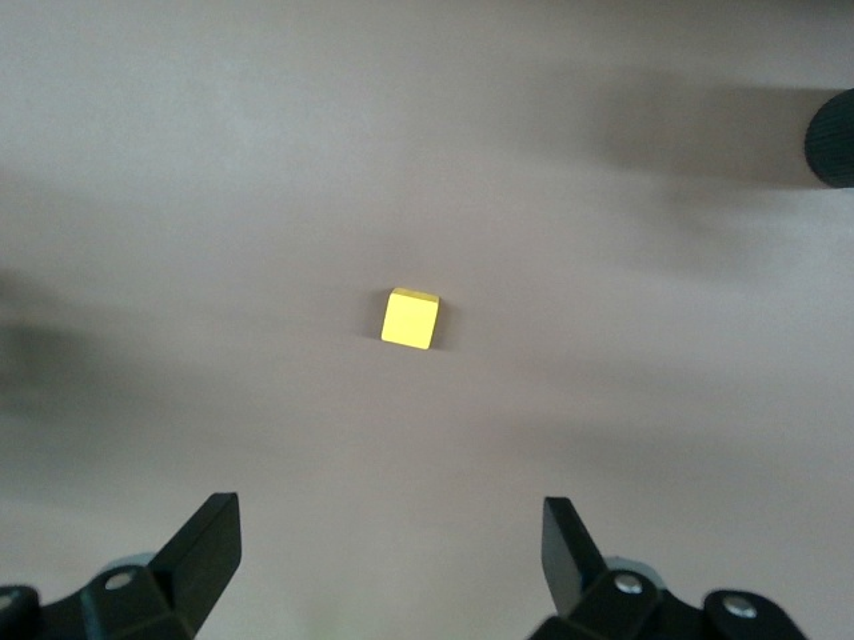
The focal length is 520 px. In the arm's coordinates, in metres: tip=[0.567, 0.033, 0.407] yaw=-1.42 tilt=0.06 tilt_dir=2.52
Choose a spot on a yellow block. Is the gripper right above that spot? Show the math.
Yellow block: at (414, 310)
Spot straight below the gripper: (431, 324)
Gap right in the picture ≈ -0.017 m
Gap up in the picture ≈ 0.015 m
Picture right, in the arm's axes = (cos(yaw), sin(yaw)) = (cos(-1.42), sin(-1.42)) = (0.150, -0.989)
Picture up, in the arm's axes = (-sin(yaw), cos(yaw)) = (0.989, 0.150)
Move = gap right × picture right + gap up × picture up = -0.017 × (0.150, -0.989) + 0.015 × (0.989, 0.150) = (0.012, 0.019) m
New position = tip + move = (0.567, 0.033) + (0.012, 0.019) = (0.579, 0.052) m
Distance to move = √(0.012² + 0.019²) = 0.022 m
Lined up (within 0.02 m)? 0.022 ≥ 0.02, so no
